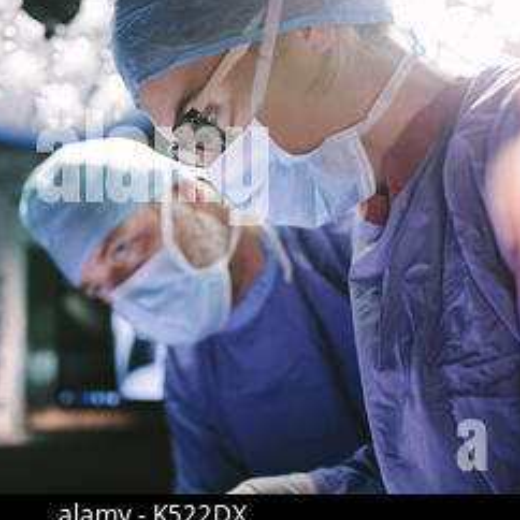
Of the surgical team member near column 211, row 310 and the eyeglasses, the camera is farther from the surgical team member.
The distance from the surgical mask near column 282, row 170 to the surgical team member near column 211, row 310 is 35 cm.
The picture puts the surgical mask near column 282, row 170 at a depth of 75 cm.
